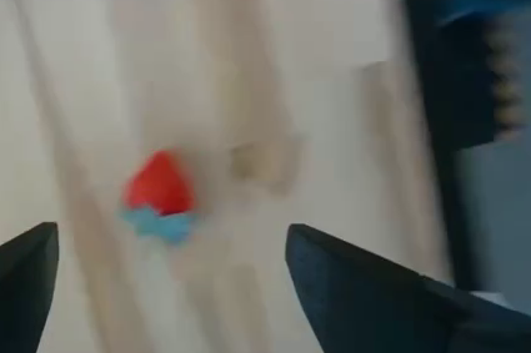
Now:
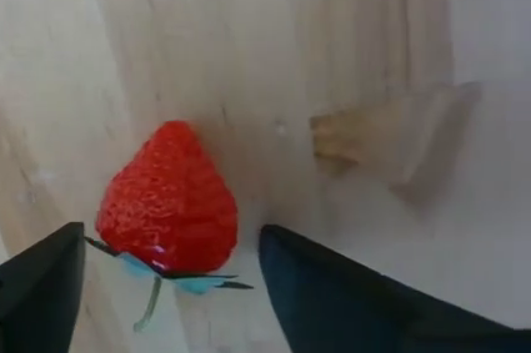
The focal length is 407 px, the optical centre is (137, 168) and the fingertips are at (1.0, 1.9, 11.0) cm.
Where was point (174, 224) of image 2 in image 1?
[159, 195]
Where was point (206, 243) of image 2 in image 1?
[178, 203]
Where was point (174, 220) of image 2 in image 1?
[159, 193]
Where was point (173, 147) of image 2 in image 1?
[157, 161]
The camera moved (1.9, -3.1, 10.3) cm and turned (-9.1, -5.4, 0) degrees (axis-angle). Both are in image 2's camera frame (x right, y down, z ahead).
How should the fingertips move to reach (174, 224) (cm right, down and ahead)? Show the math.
Same point in image 1: (159, 195)
Lens distortion: small
Corrected for the turn = (159, 195) rotated by (9.1, 5.4, 0) degrees = (198, 130)
Shift in y = 130 - 224 = -94 px
Pixels from centre = 130 - 168 = -38 px
Depth = (focal length * move down - pixels from centre * move ahead) / shift = (407 * (-3.1) - (-38) * 10.3) / (-94) = (-1261.7 - (-391.4)) / (-94) = -870.3 / (-94) = 9.3 cm
Right of the camera = (x - centre x) * depth / focal length = (174 - 137) * 9.3 / 407 = 0.8 cm
Down from the camera = (y - centre y) * depth / focal length = (224 - 168) * 9.3 / 407 = 1.3 cm
From the fingertips = (right, down, depth) - fingertips = (0.8, 1.3, 9.3) - (1.0, 1.9, 11.0) = (-0.2, -0.6, -1.7) cm
Between the fingers? maybe
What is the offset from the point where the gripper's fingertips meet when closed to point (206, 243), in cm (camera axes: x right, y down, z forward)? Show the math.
Same point in image 1: (178, 203)
Lens distortion: small
Corrected for the turn = (178, 203) rotated by (9.1, 5.4, 0) degrees = (217, 138)
Shift in y = 138 - 243 = -105 px
Pixels from centre = 138 - 168 = -30 px
Depth = (focal length * move down - pixels from centre * move ahead) / shift = (407 * (-3.1) - (-30) * 10.3) / (-105) = (-1261.7 - (-309)) / (-105) = -952.7 / (-105) = 9.1 cm
Right of the camera = (x - centre x) * depth / focal length = (206 - 137) * 9.1 / 407 = 1.5 cm
Down from the camera = (y - centre y) * depth / focal length = (243 - 168) * 9.1 / 407 = 1.7 cm
From the fingertips = (right, down, depth) - fingertips = (1.5, 1.7, 9.1) - (1.0, 1.9, 11.0) = (0.5, -0.2, -1.9) cm
Between the fingers? yes
